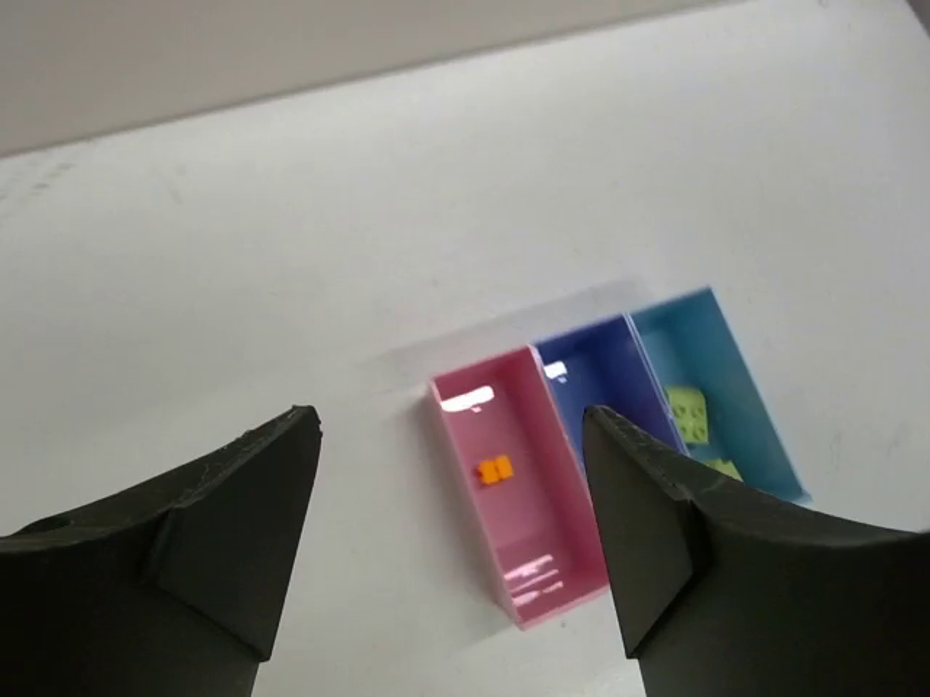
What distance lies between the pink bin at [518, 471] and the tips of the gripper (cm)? 29.7 cm
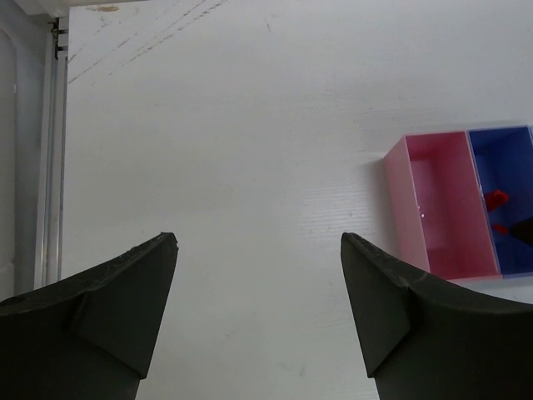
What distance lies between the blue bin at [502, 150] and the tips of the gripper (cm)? 40.4 cm
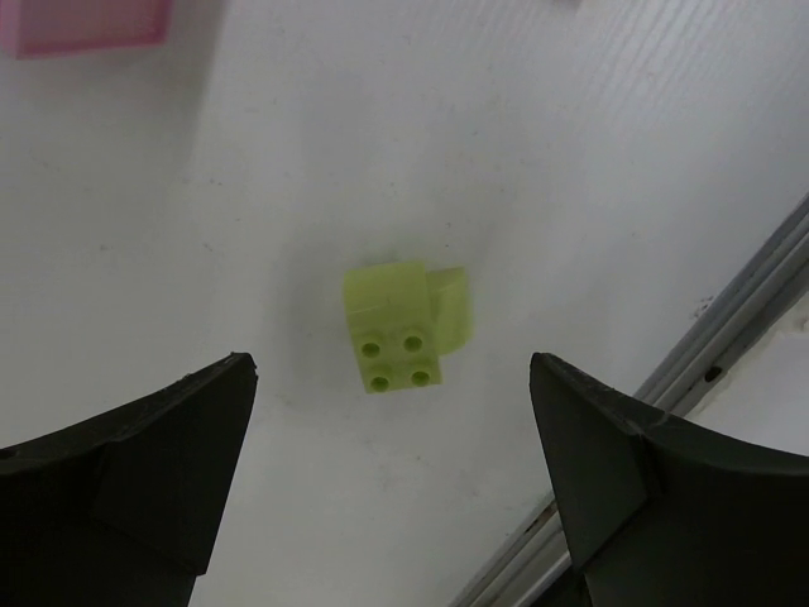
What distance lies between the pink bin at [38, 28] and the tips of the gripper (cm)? 11.9 cm
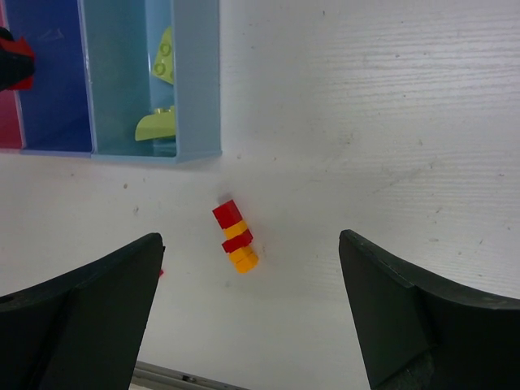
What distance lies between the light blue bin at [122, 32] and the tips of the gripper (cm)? 21.4 cm
